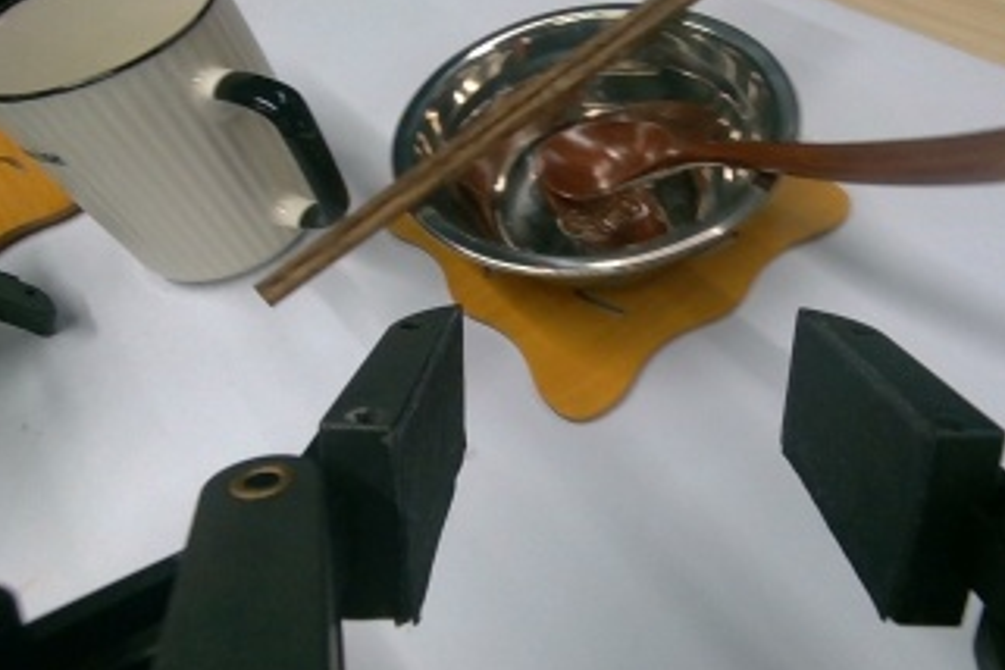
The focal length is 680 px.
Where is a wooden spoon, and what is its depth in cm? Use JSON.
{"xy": [837, 154], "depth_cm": 18.5}
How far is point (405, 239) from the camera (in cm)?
27.7
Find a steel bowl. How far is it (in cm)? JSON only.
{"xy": [602, 104], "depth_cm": 27.9}
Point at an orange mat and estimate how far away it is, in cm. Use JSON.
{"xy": [602, 345], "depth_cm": 23.2}
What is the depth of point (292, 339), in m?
0.258
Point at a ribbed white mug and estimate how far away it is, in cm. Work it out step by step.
Location: (133, 133)
Endpoints: (65, 186), (260, 51)
Apparent size = √((260 − 65)² + (186 − 51)²) = 237 px
Actual size ≈ 8.0 cm
Depth = focal length × actual size / apparent size = 680 × 8.0 / 237 = 23.0 cm
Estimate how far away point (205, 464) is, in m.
0.231
